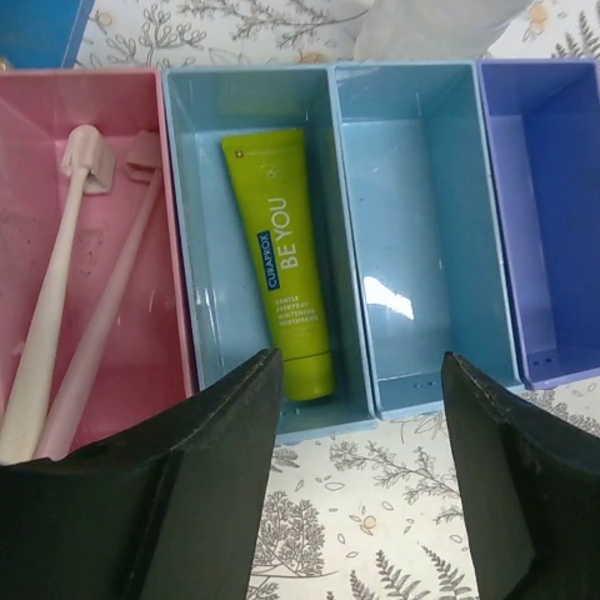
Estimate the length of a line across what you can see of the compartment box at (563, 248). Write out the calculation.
Real size: about 16.6 cm
Edge pixels: (531, 62), (586, 377)
Apparent size = sqrt((586 - 531)^2 + (377 - 62)^2) = 320 px
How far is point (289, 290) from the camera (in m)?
0.260
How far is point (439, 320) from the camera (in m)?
0.309
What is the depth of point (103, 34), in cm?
27.1
